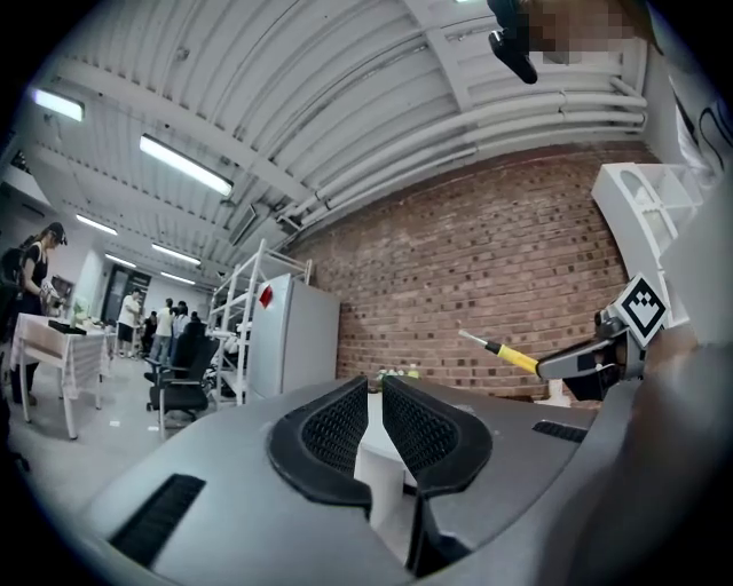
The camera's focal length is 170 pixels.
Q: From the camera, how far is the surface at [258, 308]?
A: The depth is 1.24 m.
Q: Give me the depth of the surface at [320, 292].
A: About 1.33 m from the camera.
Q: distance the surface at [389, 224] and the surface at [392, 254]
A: About 0.31 m.
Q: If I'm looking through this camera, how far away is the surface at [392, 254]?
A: Depth: 1.41 m.
